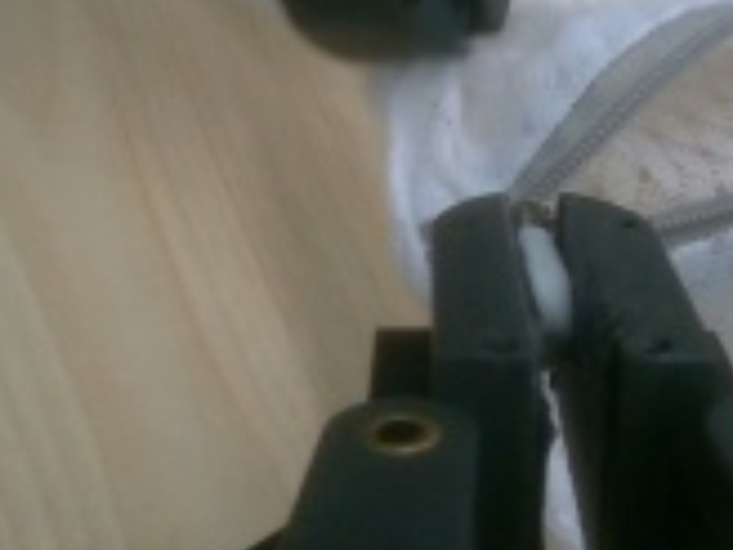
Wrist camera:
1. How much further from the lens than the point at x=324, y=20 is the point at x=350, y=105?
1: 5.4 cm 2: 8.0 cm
1
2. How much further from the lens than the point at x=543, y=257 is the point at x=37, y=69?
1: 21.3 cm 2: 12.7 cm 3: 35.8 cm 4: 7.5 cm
4
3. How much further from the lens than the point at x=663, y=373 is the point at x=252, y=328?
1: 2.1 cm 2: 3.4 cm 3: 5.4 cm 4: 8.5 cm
4
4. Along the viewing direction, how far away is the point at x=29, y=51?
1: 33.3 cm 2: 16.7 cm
2
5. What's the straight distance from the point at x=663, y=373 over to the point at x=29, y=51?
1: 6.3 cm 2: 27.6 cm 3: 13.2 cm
3
